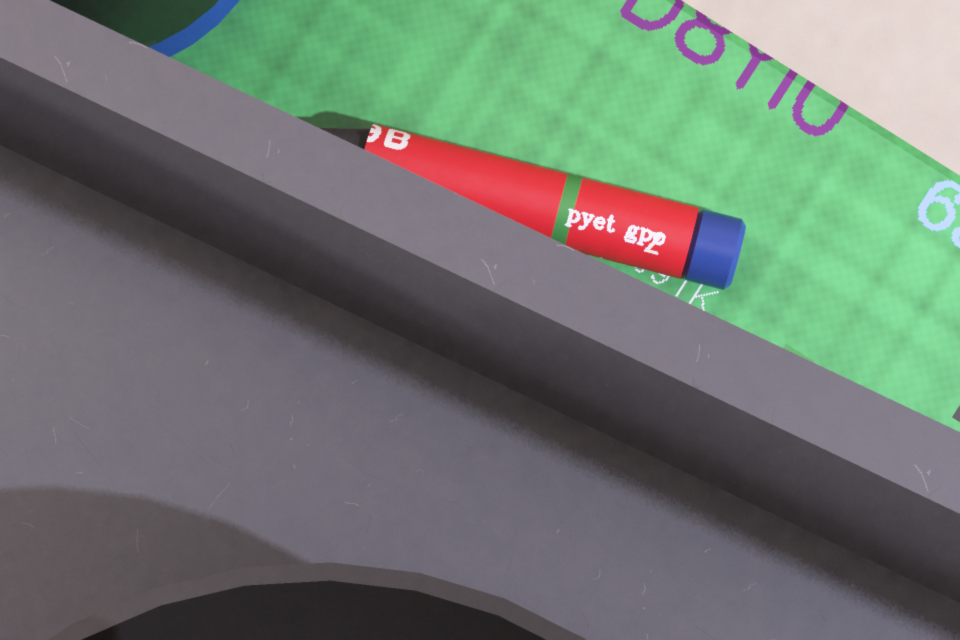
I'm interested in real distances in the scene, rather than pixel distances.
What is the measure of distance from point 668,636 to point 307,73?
0.122m

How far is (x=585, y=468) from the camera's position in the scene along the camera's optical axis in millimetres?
625

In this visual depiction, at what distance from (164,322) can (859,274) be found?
12.7 centimetres

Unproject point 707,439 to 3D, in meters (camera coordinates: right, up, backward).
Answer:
(0.037, -0.019, -0.563)

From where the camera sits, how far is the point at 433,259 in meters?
0.512

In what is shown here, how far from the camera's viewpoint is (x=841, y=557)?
0.623 meters

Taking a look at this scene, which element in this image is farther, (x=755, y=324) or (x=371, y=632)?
(x=755, y=324)

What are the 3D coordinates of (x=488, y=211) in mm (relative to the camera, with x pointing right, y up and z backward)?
(1, 16, -513)

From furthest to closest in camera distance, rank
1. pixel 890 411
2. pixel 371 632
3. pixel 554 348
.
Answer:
pixel 371 632, pixel 554 348, pixel 890 411

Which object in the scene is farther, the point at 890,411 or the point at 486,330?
the point at 486,330

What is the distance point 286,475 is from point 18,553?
50mm

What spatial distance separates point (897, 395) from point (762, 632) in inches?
1.97

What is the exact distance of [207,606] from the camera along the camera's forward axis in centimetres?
57.5

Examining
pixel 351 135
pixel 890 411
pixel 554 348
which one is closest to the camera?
pixel 890 411

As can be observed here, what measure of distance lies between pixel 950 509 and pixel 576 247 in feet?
0.440

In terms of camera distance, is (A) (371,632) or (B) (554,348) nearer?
(B) (554,348)

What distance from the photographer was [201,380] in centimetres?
62.7

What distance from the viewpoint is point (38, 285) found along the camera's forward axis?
629mm

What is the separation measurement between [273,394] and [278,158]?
0.119 meters

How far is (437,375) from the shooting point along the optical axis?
2.058ft

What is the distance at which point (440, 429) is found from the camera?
0.626m

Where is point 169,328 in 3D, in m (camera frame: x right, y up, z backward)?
(-0.056, -0.002, -0.628)

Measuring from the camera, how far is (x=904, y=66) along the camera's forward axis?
5.156ft
